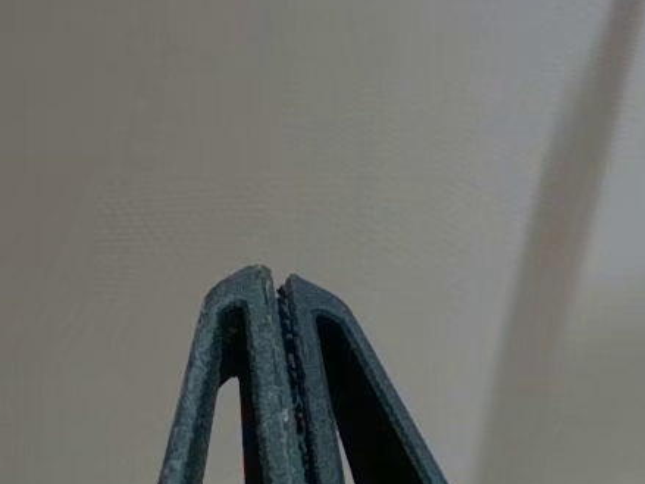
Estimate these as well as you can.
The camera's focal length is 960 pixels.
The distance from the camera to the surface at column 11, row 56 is 17.7 inches.
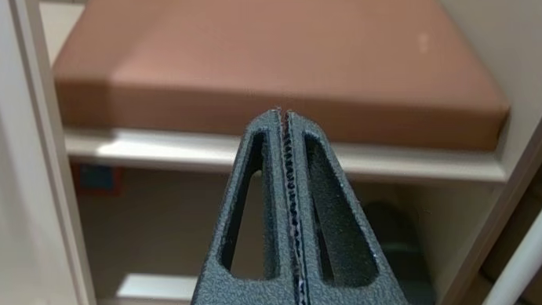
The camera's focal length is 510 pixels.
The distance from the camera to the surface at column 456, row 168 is 31.5 inches.
